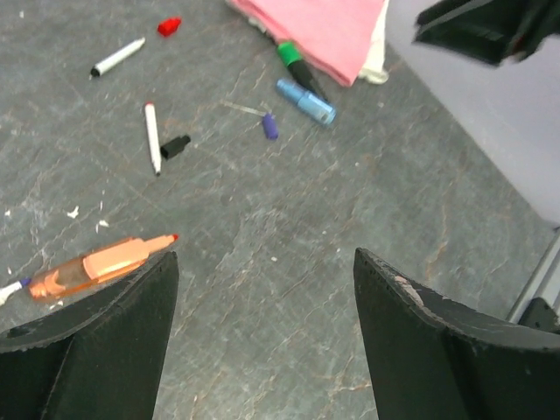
To put the thin white pen seen at (108, 63) on the opposite side of the blue marker seen at (306, 101) in the camera's view, should it be moved left or right? right
If the items were numbered upward starting from the bottom of the picture, which of the orange marker seen at (105, 264) or the thin white pen seen at (108, 63) gets the smaller number? the orange marker
In a left-right flipped copy of this picture, which side would the thin white pen seen at (108, 63) be on relative to the blue marker seen at (306, 101), left or right? right
